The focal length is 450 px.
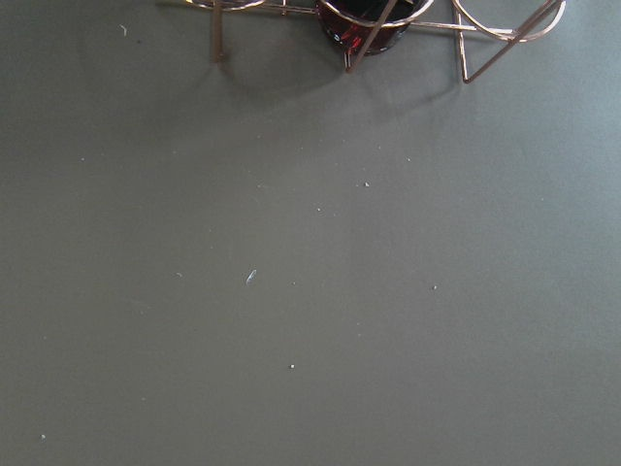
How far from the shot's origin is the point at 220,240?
0.278 meters

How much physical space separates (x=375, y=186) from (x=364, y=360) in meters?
0.114

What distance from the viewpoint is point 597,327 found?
325 mm

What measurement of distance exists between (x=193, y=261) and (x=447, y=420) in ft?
0.628

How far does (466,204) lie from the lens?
0.318m

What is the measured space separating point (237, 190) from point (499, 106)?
20.6cm

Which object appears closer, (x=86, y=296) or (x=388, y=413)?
(x=86, y=296)

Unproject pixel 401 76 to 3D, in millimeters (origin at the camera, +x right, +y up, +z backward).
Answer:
(65, 114, -323)

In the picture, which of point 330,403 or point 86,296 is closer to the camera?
point 86,296

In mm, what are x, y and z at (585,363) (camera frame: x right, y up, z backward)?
(195, -91, -319)

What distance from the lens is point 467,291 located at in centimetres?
30.8

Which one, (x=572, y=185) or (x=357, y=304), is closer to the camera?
(x=357, y=304)

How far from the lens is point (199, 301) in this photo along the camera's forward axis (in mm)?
270

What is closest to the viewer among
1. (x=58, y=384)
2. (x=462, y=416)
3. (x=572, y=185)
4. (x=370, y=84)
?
(x=58, y=384)

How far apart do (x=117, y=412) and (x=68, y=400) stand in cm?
2.7

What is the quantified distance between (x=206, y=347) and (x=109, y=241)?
8.4cm

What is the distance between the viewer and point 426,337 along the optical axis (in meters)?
0.297

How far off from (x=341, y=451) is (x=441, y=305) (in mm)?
113

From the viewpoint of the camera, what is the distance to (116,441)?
0.249 metres

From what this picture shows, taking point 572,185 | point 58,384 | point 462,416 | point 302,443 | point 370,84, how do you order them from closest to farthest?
1. point 58,384
2. point 302,443
3. point 462,416
4. point 370,84
5. point 572,185

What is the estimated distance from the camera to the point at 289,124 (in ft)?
0.983

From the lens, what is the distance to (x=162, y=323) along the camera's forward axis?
0.865ft

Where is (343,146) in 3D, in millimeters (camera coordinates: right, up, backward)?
(22, 61, -306)
